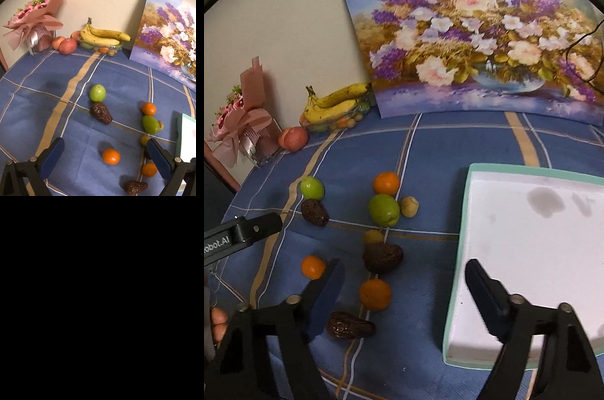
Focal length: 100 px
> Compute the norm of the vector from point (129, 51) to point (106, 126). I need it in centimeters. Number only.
39.4
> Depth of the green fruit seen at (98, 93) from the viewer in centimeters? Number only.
22.1
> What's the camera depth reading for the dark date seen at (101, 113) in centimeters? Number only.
21.0
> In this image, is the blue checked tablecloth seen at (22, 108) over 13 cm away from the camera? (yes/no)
yes
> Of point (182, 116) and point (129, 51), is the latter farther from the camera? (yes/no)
yes
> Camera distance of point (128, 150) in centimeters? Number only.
18.7
